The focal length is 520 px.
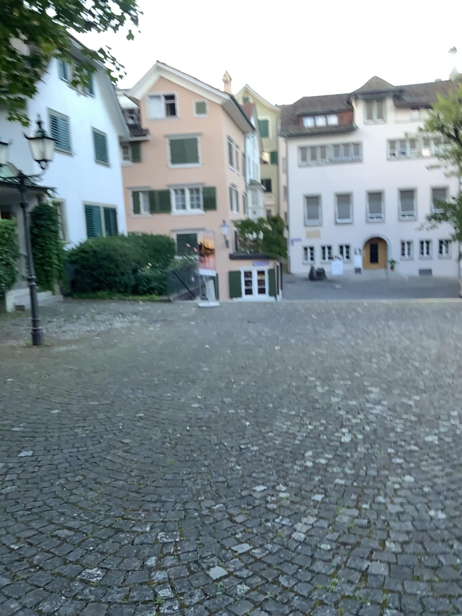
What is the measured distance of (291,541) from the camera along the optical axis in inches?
97.5

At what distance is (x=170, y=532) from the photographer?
2.62 metres

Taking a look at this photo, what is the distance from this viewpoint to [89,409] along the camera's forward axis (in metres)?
4.87

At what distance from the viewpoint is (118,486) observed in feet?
10.5

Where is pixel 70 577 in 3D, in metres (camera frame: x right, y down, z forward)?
(-0.70, 1.21, 2.26)

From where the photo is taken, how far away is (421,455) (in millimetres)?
3580

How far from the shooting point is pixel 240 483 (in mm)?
3178

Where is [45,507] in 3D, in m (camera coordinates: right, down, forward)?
(-1.05, 1.17, 2.92)

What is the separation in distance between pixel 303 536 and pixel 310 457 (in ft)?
3.51

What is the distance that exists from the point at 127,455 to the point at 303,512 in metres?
1.48

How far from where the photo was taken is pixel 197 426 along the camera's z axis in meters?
4.34

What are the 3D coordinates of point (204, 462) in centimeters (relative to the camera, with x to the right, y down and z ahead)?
(-17, 110, 354)

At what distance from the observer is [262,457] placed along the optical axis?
359cm

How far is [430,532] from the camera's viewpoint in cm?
256

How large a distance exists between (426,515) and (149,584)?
4.86ft
